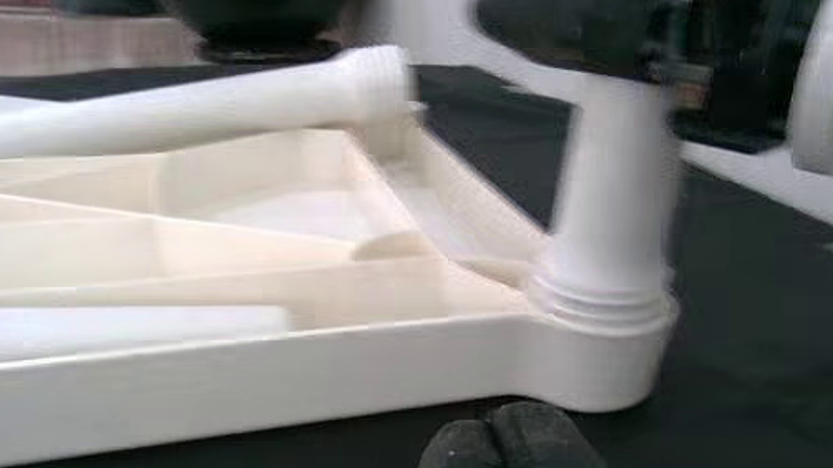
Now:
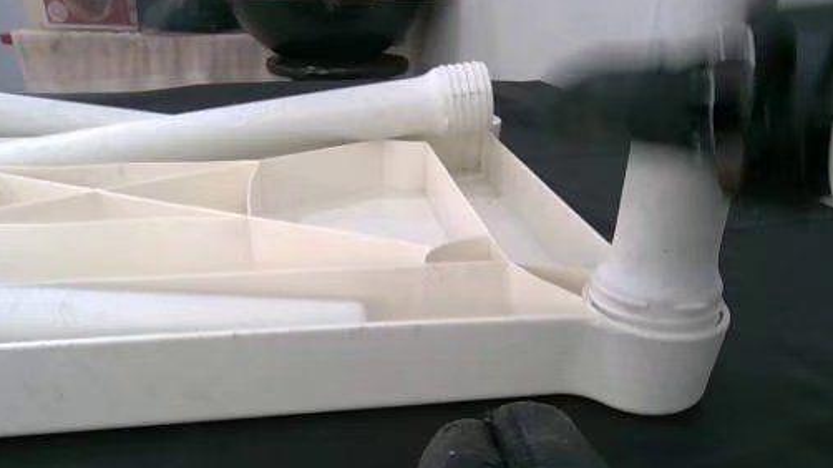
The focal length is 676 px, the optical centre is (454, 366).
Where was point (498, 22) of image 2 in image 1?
[433, 5]
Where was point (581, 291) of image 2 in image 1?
[521, 285]
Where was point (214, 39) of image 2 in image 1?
[137, 22]
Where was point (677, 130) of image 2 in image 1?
moved
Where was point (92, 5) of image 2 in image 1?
out of view
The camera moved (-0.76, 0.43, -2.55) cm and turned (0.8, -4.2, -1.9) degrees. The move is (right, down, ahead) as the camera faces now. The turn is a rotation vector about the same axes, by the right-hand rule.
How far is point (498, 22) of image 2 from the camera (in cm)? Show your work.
In image 1: (433, 5)
Lens distortion: small
Without the rotation = (433, 5) rotated by (-0.8, 4.2, 1.9) degrees = (494, 17)
Disparity in y = 17 − 22 = -5 px, too small to triangulate
Depth by eye ≈ 100.4 cm
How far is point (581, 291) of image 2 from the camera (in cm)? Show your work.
In image 1: (521, 285)
Lens distortion: small
Without the rotation = (521, 285) rotated by (-0.8, 4.2, 1.9) degrees = (574, 297)
Disparity in x = 574 − 581 = -7 px, too small to triangulate
Depth by eye ≈ 27.3 cm
